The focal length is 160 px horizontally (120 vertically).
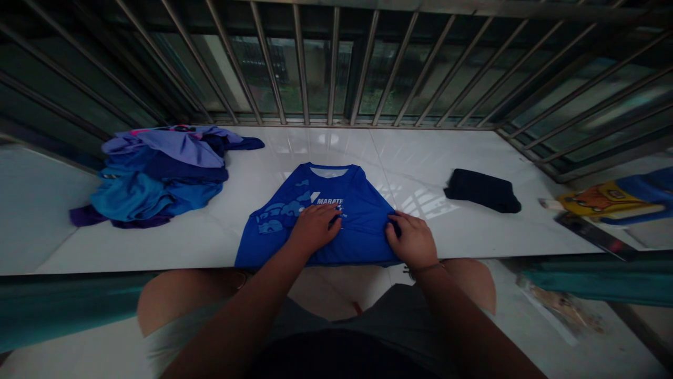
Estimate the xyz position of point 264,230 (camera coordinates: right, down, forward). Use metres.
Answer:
(-0.169, 0.152, 0.410)

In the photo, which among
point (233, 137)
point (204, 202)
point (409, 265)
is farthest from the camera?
point (233, 137)

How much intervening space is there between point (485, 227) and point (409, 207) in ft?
1.595

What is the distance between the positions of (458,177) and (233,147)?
79.3 cm

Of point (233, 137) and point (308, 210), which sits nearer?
point (308, 210)

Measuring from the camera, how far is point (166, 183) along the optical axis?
439mm

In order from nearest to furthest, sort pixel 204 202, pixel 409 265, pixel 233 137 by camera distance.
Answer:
pixel 409 265, pixel 204 202, pixel 233 137

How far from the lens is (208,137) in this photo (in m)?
0.530

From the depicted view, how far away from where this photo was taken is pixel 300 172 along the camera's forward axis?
21.37 inches

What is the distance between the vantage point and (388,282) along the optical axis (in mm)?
884

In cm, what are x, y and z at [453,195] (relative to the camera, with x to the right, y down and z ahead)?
(37.3, 4.5, 49.8)

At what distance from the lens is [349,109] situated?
73.7 centimetres

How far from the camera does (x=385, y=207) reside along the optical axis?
475mm

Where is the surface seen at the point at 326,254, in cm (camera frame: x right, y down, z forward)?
(-1.2, 22.1, 38.9)

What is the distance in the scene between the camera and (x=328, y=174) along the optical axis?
548 mm

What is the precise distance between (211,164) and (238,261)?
1.092ft

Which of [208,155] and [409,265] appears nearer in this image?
[409,265]

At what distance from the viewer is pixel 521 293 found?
0.945m

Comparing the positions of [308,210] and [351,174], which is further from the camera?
[351,174]

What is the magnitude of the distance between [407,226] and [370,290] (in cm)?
76.4

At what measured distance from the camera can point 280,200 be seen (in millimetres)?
471

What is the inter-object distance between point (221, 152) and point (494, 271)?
1.720 metres

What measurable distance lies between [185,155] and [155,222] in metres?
0.235
